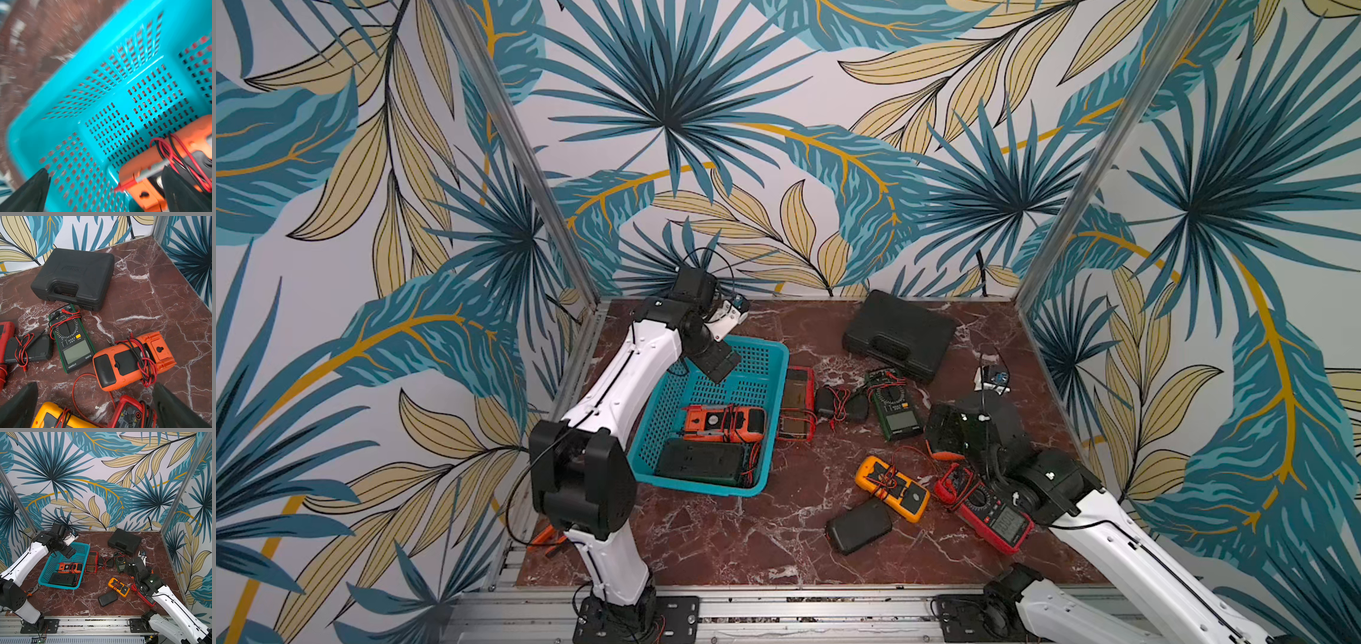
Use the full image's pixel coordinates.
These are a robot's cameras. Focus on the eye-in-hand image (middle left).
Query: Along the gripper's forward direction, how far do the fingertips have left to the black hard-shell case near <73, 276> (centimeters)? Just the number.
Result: 31.8
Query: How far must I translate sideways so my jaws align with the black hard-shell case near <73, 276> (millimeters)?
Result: left 64
